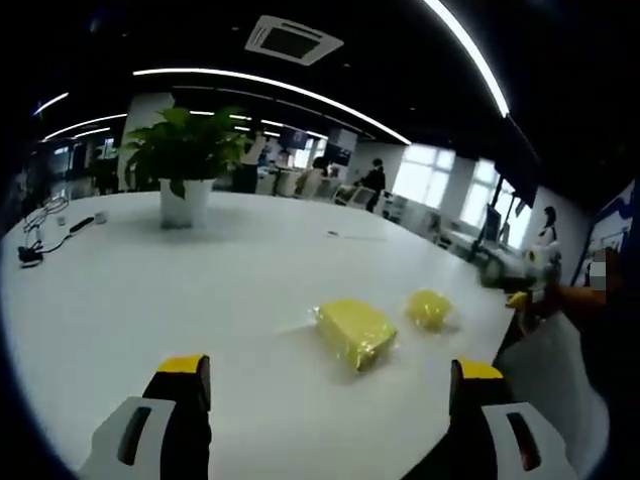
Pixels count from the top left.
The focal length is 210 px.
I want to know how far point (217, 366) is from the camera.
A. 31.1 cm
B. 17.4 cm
B.
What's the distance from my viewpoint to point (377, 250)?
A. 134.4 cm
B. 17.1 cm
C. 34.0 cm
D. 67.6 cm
D.
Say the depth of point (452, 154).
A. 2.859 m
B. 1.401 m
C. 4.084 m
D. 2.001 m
C.
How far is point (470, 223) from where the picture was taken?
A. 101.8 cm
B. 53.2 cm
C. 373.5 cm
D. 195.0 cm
C.
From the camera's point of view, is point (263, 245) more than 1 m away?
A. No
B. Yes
A.
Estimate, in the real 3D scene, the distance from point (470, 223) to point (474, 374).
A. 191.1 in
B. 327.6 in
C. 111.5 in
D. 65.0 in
A.
